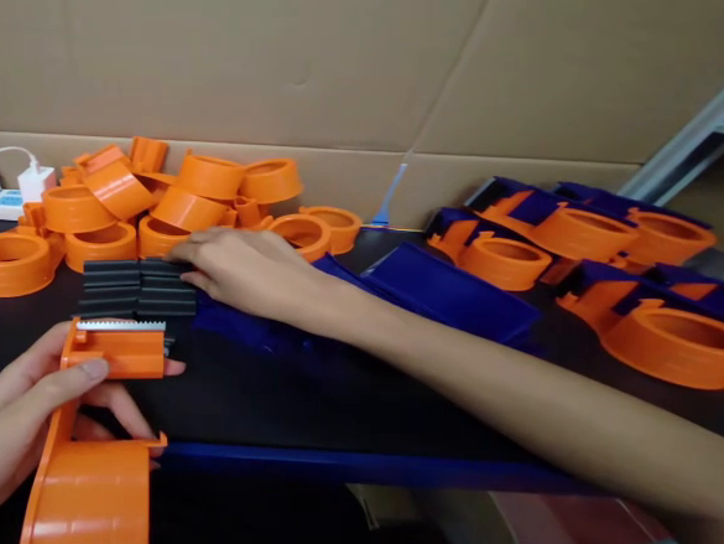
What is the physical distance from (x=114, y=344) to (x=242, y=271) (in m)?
0.110

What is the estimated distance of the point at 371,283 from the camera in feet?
1.377

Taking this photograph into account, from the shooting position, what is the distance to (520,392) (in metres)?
0.296

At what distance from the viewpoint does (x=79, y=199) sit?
0.316 m

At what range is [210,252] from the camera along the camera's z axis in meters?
0.279

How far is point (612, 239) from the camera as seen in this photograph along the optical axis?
571 millimetres

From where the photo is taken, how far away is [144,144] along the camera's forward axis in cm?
39.9

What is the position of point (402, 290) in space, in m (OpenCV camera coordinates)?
(0.031, 0.020, 0.409)

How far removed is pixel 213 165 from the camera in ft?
1.308

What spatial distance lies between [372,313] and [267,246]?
0.298ft

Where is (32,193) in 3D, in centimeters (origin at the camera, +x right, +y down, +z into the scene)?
(-34.9, -11.1, 33.9)

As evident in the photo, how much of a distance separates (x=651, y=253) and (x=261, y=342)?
0.486 meters

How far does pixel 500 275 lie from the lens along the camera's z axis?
555 mm

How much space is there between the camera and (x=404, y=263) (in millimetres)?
413

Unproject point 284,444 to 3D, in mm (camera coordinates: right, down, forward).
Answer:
(-53, 158, 298)

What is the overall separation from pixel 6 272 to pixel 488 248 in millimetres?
529
